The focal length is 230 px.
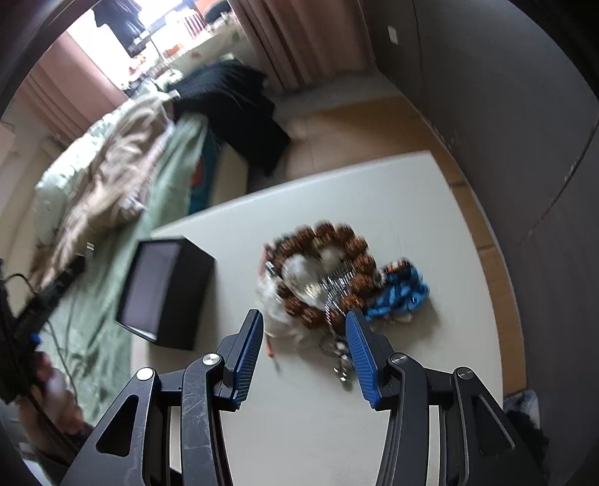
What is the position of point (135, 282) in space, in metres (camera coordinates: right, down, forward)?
(-0.219, 0.032, 0.242)

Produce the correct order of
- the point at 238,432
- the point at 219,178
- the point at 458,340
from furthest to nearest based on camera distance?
the point at 219,178
the point at 238,432
the point at 458,340

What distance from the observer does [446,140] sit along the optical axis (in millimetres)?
691

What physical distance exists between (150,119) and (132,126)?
73 millimetres

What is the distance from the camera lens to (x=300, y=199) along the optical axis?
0.838 ft

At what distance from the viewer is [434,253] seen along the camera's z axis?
0.18 meters

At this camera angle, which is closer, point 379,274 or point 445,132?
point 379,274

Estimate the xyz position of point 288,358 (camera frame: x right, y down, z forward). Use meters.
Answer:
(-0.013, 0.090, 0.191)

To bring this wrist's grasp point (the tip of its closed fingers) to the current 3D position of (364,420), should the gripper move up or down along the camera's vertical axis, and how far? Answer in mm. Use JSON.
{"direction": "down", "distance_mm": 95}

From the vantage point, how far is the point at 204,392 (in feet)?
0.20

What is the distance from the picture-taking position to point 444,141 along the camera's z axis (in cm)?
71.1

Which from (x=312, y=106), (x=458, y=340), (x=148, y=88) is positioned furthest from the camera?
(x=312, y=106)

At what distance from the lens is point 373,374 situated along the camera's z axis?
71mm

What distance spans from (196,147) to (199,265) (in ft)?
1.49

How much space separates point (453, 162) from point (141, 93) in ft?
5.01

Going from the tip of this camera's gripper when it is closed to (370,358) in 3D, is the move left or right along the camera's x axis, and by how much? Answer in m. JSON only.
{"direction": "right", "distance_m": 0.024}

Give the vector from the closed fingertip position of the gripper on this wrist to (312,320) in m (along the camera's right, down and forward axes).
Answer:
(0.006, 0.012, 0.044)

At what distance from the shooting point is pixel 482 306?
146 millimetres

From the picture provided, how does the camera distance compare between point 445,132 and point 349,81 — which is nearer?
point 445,132

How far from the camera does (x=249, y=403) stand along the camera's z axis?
18.2 centimetres

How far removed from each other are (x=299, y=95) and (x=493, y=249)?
1350 millimetres

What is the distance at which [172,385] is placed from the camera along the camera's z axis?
62 mm

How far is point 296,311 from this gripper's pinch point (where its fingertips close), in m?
0.05

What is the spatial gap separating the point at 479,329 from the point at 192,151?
66.2 centimetres

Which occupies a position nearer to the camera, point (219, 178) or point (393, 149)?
point (219, 178)

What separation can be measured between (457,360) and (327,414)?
115 mm

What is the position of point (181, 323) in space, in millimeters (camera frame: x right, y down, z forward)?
(-126, 68, 208)
